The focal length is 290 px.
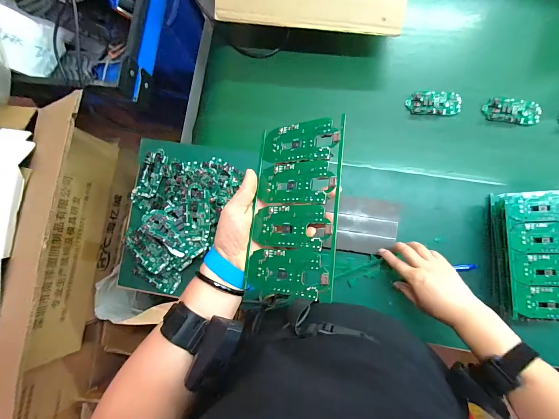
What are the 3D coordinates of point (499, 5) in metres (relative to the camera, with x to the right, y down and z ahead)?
(0.424, -0.392, 0.536)

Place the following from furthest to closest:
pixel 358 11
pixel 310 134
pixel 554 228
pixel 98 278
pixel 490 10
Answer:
pixel 98 278, pixel 490 10, pixel 358 11, pixel 554 228, pixel 310 134

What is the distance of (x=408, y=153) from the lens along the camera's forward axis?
1.725 feet

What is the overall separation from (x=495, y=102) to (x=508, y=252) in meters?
0.278

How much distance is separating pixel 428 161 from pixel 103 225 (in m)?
0.744

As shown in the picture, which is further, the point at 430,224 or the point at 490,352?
the point at 430,224

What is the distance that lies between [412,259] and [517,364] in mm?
172

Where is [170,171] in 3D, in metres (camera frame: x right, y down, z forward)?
(-0.211, -0.072, 0.575)

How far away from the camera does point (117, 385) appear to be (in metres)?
0.285

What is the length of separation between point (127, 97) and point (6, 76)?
0.188 meters

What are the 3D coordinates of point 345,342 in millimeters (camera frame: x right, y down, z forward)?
(72, 145, 301)

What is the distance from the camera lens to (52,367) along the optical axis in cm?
69.7

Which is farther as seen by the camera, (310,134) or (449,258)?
(449,258)

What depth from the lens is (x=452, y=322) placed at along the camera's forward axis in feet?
1.193

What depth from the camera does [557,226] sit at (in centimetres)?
39.6

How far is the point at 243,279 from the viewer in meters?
0.325

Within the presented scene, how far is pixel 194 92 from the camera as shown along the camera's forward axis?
2.449ft

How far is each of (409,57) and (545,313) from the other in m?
0.503

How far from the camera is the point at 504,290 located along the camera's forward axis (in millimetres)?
434

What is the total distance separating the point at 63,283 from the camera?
62.3cm

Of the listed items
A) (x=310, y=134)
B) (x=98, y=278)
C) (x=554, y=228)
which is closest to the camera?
(x=310, y=134)

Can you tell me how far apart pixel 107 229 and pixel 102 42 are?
1.414 ft

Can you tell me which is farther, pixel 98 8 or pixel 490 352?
pixel 98 8
